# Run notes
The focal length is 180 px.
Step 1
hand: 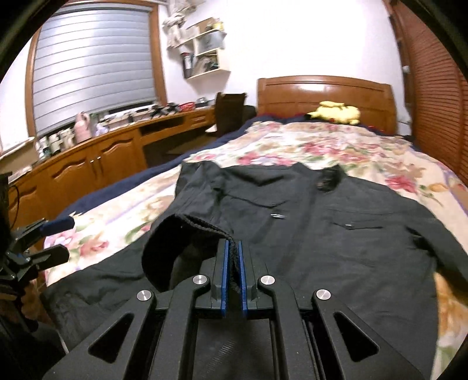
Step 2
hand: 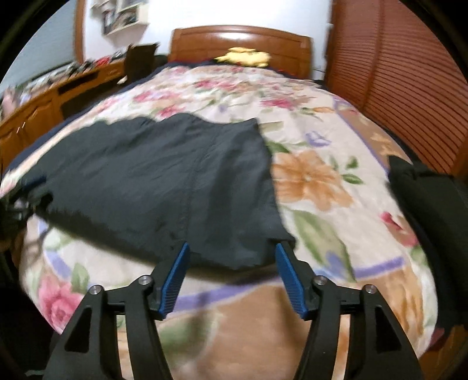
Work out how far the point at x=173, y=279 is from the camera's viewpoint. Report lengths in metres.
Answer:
Approximately 0.08 m.
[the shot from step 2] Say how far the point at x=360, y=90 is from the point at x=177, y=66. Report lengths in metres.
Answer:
Approximately 1.62 m.
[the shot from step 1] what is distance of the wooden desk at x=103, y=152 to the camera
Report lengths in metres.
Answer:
About 1.07 m from the camera.
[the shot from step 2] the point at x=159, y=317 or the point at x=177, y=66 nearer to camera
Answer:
Going with the point at x=159, y=317.
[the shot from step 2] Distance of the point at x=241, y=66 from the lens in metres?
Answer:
1.38 m from the camera.
